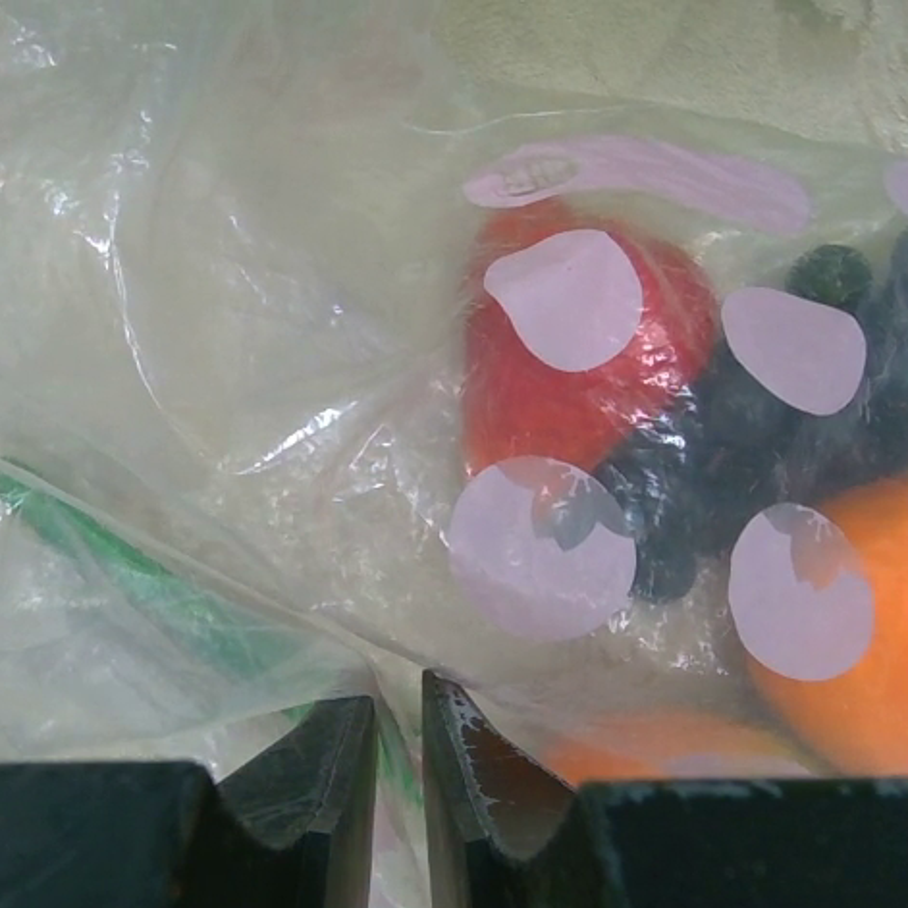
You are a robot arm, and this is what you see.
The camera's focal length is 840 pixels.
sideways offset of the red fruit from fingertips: 0.027 m to the right
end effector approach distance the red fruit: 0.039 m
